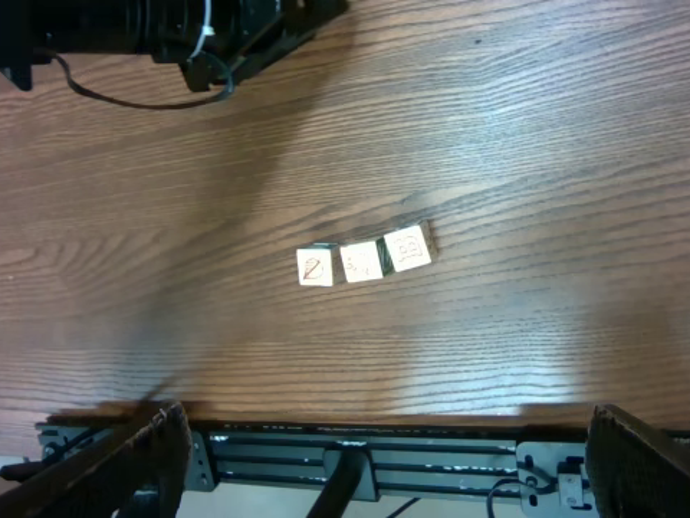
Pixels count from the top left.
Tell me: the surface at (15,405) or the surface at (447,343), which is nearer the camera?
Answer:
The surface at (447,343)
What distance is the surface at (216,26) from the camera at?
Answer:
~25.6 centimetres
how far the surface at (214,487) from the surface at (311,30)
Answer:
~44.0 centimetres
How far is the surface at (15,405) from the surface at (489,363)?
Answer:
~59.6 centimetres
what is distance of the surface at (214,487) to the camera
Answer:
~49.1 centimetres
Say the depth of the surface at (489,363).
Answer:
~37.8 centimetres
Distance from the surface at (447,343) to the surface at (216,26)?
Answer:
~28.3 centimetres
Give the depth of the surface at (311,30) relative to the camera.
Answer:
~30.1 centimetres
